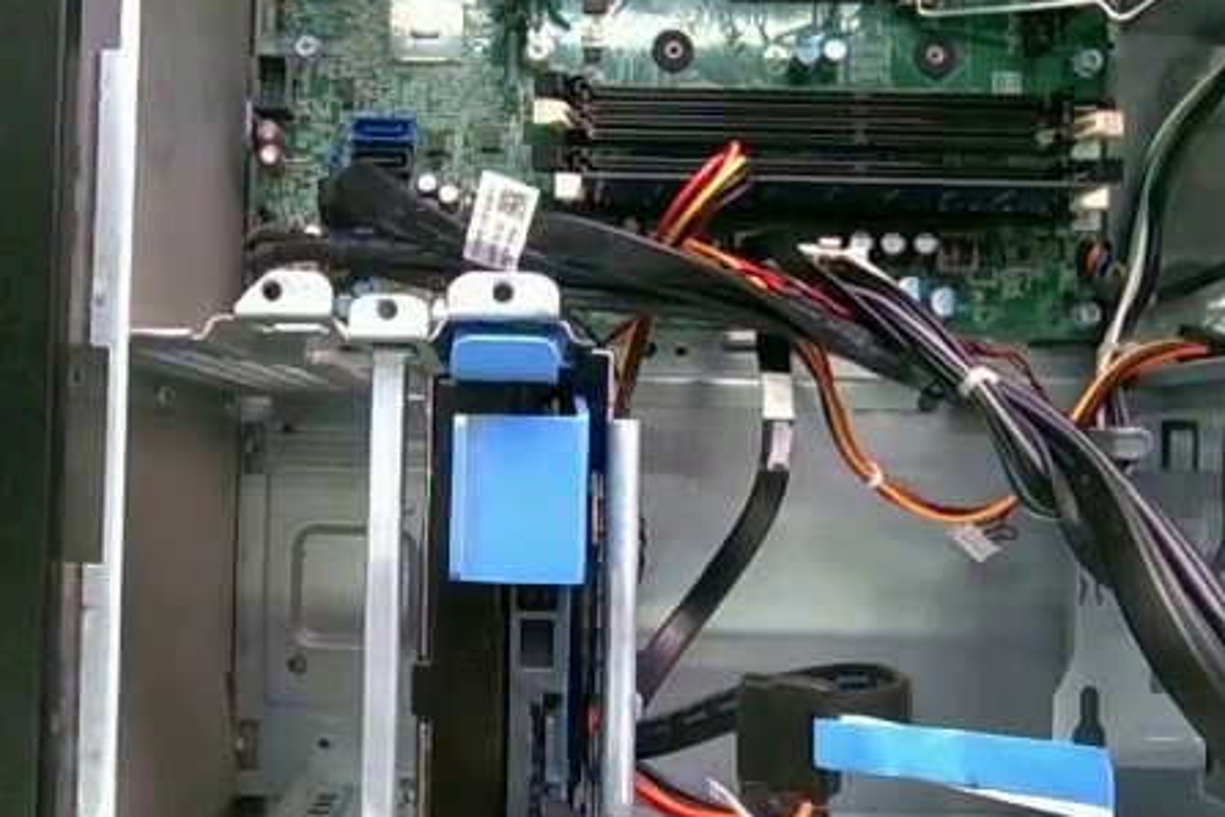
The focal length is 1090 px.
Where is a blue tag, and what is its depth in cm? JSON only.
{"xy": [963, 763], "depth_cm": 12.5}
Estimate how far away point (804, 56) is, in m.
0.303
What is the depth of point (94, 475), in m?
0.159
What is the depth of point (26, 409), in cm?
15.3
